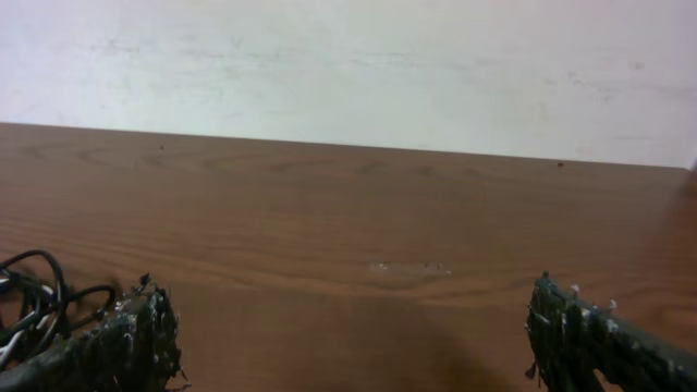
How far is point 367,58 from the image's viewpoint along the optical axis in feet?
1.787

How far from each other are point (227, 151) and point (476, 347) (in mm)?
459

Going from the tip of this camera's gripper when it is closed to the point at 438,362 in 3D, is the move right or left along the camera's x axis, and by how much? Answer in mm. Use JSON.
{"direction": "right", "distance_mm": 72}

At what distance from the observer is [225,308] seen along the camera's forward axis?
1.004 feet

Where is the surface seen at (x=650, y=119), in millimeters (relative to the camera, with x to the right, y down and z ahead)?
(488, -120, 560)

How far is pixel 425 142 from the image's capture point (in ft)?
1.980

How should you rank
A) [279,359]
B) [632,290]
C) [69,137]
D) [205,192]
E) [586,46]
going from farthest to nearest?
1. [69,137]
2. [586,46]
3. [205,192]
4. [632,290]
5. [279,359]

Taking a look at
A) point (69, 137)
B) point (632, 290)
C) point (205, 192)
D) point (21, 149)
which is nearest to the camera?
point (632, 290)

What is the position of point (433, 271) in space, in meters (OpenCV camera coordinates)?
(0.089, 0.078, 0.355)

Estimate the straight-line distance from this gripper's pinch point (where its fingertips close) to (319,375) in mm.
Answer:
191

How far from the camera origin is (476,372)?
0.864 feet

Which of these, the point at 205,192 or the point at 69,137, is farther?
the point at 69,137

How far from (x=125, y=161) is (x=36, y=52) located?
0.815ft

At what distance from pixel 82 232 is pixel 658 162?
0.853 metres

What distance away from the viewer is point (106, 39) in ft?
1.815

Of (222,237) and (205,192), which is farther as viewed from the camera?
(205,192)

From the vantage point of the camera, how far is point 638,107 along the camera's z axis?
55.2 centimetres

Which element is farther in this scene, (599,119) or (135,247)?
(599,119)

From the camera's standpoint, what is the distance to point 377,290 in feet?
1.089

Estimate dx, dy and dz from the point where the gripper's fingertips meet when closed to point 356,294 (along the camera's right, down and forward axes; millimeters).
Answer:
(11, 57, 231)

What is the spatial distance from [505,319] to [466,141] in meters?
0.358

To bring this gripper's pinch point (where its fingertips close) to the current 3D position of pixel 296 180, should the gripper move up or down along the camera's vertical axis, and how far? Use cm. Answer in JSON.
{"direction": "up", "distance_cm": 5.5}

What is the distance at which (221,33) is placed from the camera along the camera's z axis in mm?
539

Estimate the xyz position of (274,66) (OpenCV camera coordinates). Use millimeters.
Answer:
(-111, -202, 558)

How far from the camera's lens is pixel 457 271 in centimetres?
35.7

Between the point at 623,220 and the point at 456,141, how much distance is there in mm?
257

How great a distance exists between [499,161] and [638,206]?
19.4 centimetres
